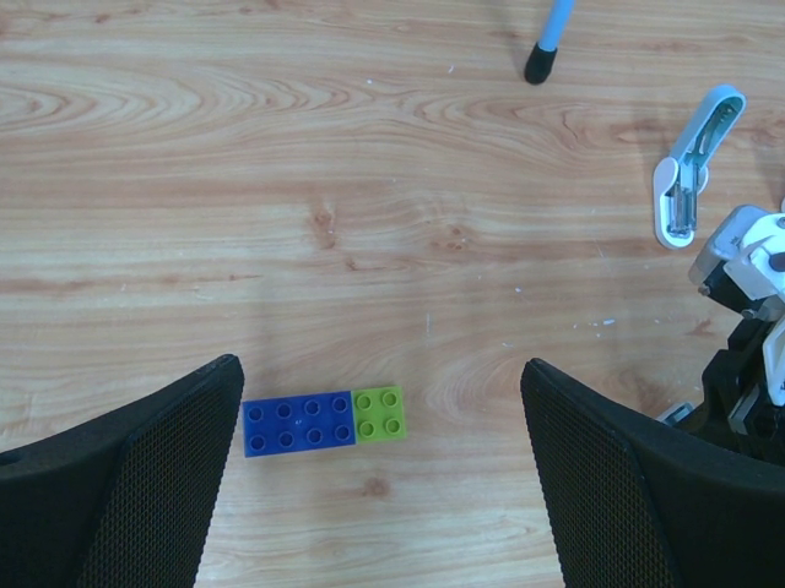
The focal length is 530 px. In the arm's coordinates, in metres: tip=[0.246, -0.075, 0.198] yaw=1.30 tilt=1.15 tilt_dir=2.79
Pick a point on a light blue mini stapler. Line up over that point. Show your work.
Light blue mini stapler: pixel (681, 172)
Going straight down, the gripper lands at: (335, 406)
Offset right in the picture: about 0.246 m
Offset up in the picture: about 0.175 m
Picture right, in the arm's axes = (cos(yaw), sin(yaw)) = (cos(1.30), sin(1.30)) = (0.267, 0.964)
Picture up, in the arm's axes = (-sin(yaw), cos(yaw)) = (-0.964, 0.267)
Move = offset right * picture right + offset up * picture up = 0.246 * (0.267, 0.964) + 0.175 * (-0.964, 0.267) = (-0.103, 0.284) m
Goal = tip + move = (0.246, -0.075) + (-0.103, 0.284) = (0.143, 0.209) m
Length of the move = sqrt((-0.103)^2 + 0.284^2) = 0.302 m
Lined up before moving (within 0.02 m)? 0.302 >= 0.02, so no
